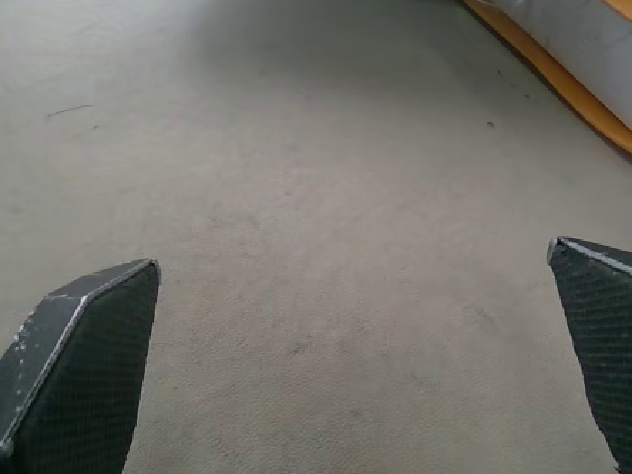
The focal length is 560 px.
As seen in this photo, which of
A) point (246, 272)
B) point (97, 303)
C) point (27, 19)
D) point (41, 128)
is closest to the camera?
point (97, 303)

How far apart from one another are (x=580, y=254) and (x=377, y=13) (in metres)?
0.143

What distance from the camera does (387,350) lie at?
11.8 cm

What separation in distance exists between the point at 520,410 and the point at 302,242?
0.198ft

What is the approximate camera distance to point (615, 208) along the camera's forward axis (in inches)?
5.76

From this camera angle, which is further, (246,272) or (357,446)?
(246,272)

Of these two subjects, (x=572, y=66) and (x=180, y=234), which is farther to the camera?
(x=572, y=66)

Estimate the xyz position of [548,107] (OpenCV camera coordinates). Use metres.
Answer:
(0.071, -0.040, 0.172)

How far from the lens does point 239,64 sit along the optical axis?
0.593 feet

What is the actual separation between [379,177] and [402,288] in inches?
1.42

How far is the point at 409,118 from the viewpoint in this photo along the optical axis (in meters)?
0.167

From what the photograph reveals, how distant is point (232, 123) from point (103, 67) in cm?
5.1

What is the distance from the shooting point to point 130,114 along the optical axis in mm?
163

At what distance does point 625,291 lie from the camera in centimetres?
7.8

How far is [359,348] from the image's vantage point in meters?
0.119

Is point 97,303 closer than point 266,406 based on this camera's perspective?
Yes

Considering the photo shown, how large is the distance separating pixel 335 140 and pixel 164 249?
5.8 cm

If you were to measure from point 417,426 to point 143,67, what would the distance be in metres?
0.137

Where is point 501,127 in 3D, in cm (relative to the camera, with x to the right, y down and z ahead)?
(5.5, -3.2, 16.6)

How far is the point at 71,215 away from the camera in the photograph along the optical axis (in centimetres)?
13.8

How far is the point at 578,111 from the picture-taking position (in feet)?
0.554

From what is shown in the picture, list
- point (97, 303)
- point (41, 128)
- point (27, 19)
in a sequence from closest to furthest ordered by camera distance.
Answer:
point (97, 303), point (41, 128), point (27, 19)

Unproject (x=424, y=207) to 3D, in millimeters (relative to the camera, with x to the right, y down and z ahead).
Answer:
(28, -8, 145)
